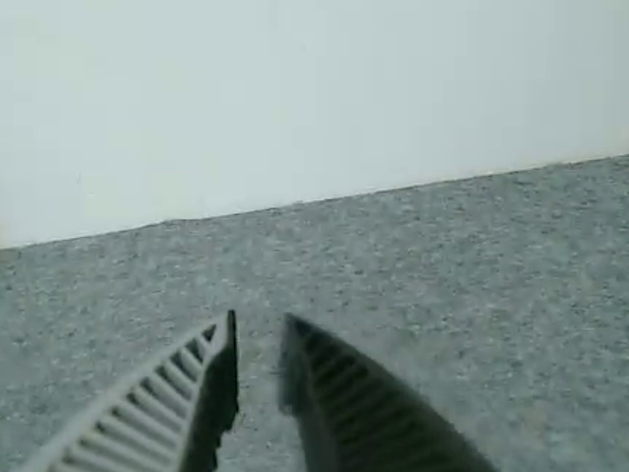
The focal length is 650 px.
**How far from the camera would you say the point at column 71, row 411 is?**
approximately 38.1 centimetres

**What is the depth value of the point at column 610, row 177?**
approximately 52.7 centimetres

**Find the depth of the point at column 37, row 167.**
approximately 50.8 centimetres

**From where this photo was taken, how far away is the point at column 483, row 147?**
approximately 54.2 centimetres

**Please determine how far apart the point at column 98, row 138 and the point at column 346, row 177 are.**
approximately 20.1 centimetres

**Which is nearer to the camera, would you say: the point at column 589, row 379 or the point at column 98, row 138?**
the point at column 589, row 379

**Can you tell if the point at column 346, row 177 is more than 79 centimetres away from the camera?**
no

**Let me check the distance from the point at column 37, row 167 to the point at column 483, row 147.**
approximately 35.8 centimetres

